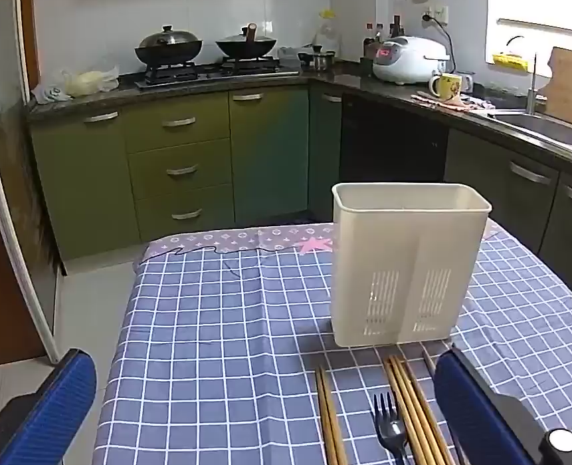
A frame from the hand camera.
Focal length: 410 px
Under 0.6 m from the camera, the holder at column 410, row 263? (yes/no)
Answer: Yes
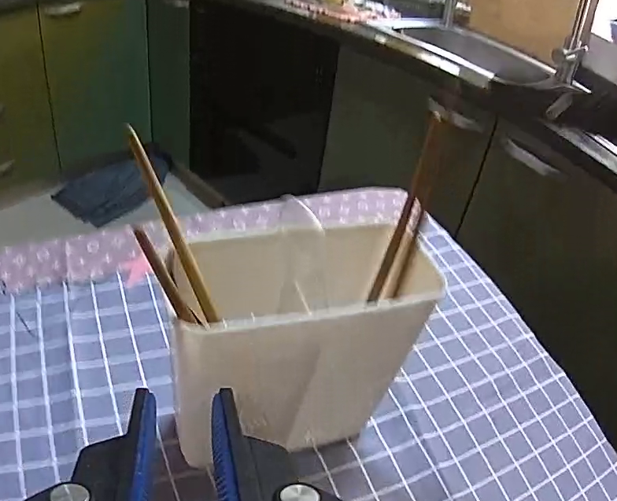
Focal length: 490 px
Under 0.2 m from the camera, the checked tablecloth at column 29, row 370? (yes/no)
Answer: No
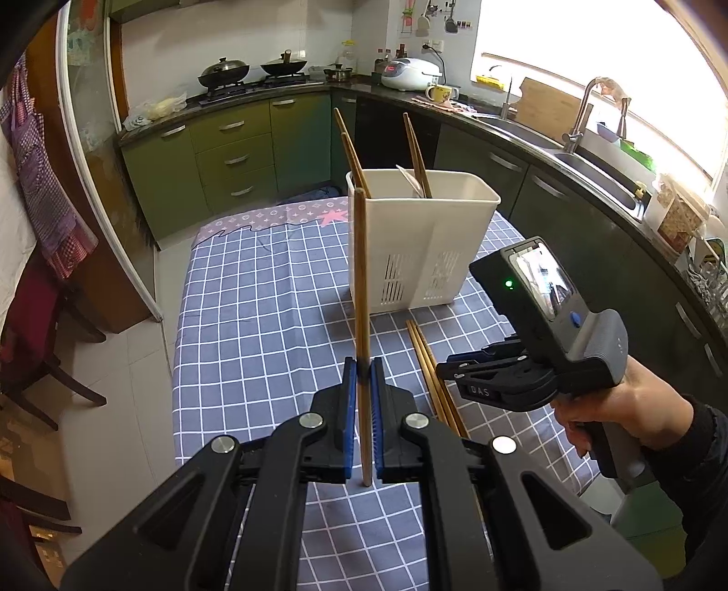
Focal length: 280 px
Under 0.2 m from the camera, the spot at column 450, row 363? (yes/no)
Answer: No
